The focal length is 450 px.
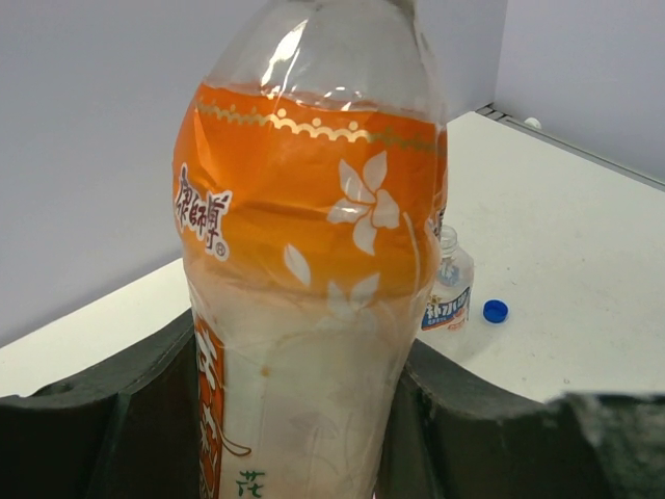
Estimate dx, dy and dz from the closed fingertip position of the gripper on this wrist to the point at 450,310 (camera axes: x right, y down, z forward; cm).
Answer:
(13.9, 4.6, 33.9)

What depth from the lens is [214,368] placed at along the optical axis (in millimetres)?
86

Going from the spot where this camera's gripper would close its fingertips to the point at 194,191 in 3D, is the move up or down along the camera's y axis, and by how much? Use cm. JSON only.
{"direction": "up", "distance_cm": 2.9}

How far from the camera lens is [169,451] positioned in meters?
0.089

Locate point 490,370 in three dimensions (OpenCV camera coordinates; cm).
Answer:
(19.2, 14.7, 55.5)

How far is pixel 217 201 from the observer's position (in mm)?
73

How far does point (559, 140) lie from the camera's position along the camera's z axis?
0.913 m

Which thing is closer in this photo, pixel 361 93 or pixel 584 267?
pixel 361 93

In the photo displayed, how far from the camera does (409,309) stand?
3.21 inches

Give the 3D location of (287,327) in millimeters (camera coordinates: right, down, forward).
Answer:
(-8, 13, 75)

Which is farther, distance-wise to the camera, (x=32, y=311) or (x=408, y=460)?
(x=32, y=311)

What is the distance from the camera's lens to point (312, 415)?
0.086 meters

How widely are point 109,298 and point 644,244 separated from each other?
2.697 feet

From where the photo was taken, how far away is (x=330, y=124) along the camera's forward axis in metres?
0.068

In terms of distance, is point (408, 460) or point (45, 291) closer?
point (408, 460)

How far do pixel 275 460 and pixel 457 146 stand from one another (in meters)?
0.900

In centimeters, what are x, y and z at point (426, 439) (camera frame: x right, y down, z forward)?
(1.4, 2.9, 6.8)

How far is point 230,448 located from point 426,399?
0.044 m

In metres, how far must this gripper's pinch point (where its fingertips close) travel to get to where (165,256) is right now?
0.663

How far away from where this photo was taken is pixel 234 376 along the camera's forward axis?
0.083m

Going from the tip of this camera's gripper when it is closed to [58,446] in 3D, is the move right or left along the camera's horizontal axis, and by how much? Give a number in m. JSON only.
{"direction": "left", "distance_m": 0.018}

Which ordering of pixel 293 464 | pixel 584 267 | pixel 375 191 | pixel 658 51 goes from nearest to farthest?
pixel 375 191 → pixel 293 464 → pixel 584 267 → pixel 658 51

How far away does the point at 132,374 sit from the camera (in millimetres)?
81

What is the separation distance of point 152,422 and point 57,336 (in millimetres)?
710

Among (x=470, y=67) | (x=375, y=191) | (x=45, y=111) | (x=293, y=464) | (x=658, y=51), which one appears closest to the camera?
(x=375, y=191)

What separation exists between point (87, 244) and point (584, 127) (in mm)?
918

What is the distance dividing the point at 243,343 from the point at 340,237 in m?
0.027
